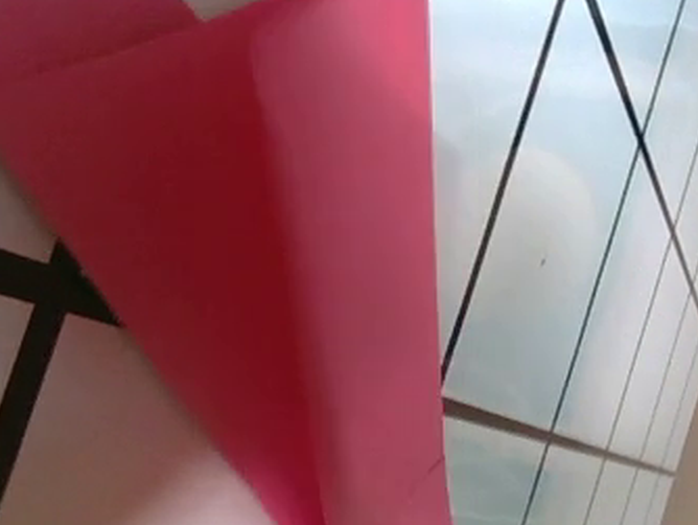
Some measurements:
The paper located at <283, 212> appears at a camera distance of 10 centimetres.
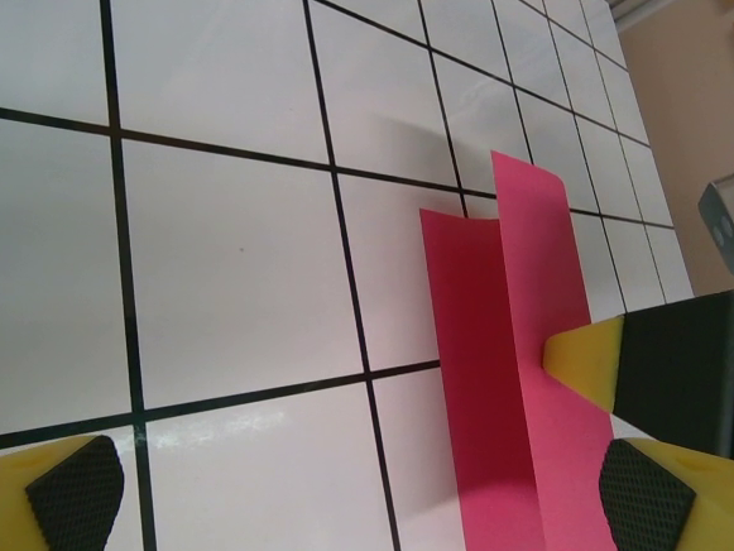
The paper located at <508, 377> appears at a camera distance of 29 centimetres.
